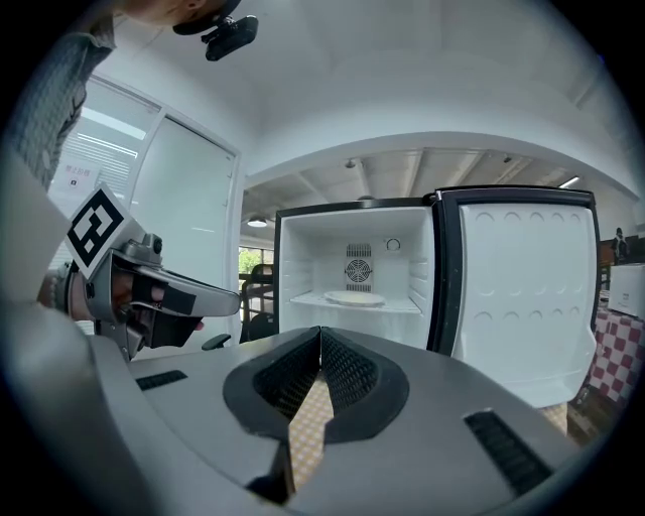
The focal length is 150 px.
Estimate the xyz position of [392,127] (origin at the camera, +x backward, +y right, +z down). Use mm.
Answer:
(-1033, 607, -1101)

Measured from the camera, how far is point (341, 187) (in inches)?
145.46

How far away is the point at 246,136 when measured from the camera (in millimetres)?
1497

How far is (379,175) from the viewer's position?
11.211 ft

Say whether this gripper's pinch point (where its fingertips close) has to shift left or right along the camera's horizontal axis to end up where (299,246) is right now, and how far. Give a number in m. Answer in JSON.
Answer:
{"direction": "left", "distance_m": 0.069}

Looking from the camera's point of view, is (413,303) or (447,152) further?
(447,152)

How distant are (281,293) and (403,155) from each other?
12.299 feet

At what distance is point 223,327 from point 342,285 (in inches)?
57.27

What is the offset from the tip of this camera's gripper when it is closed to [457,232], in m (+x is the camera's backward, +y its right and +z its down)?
(-0.113, 0.247, -0.091)

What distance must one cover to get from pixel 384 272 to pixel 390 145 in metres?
1.296

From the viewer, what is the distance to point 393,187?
385.4 centimetres

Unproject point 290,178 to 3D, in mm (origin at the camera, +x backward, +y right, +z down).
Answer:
(-3281, -742, -1734)

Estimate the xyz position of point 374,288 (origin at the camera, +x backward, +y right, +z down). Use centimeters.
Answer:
(-51.2, 18.1, 12.3)

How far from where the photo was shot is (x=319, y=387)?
0.338 m

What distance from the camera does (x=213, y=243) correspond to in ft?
4.238

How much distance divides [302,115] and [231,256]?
176.7 centimetres

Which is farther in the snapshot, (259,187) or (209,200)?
(259,187)

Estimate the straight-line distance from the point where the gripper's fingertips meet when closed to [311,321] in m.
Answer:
0.516

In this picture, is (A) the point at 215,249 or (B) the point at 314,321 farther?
(A) the point at 215,249

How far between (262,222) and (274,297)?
403.1 cm

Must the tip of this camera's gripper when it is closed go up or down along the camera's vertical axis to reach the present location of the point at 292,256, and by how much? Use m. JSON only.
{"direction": "up", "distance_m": 0.045}

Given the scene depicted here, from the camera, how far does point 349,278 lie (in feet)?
1.790

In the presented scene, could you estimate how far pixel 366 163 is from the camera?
301.9 centimetres

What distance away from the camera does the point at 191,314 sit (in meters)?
0.104

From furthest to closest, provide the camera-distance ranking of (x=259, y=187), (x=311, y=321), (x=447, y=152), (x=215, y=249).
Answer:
(x=259, y=187)
(x=447, y=152)
(x=215, y=249)
(x=311, y=321)

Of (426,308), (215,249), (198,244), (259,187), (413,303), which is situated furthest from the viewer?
(259,187)

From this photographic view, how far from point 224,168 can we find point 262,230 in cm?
301.3
